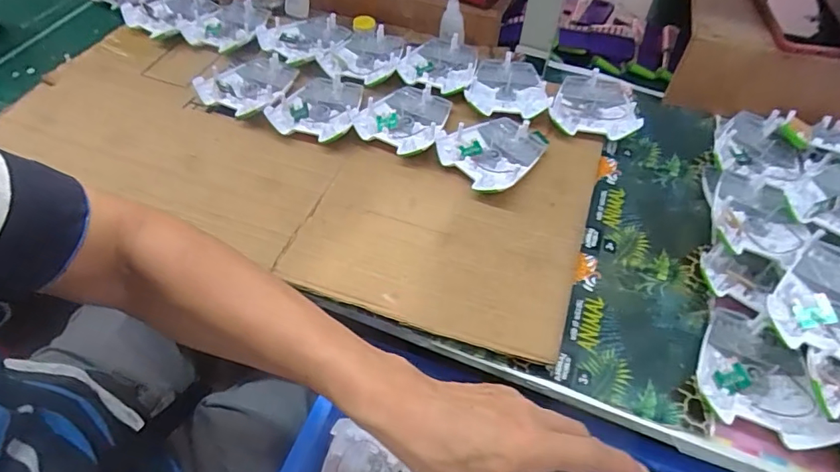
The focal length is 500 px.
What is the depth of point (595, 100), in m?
0.59
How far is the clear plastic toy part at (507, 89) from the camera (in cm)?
61.2
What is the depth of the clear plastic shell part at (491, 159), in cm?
55.4
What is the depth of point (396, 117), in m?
0.57
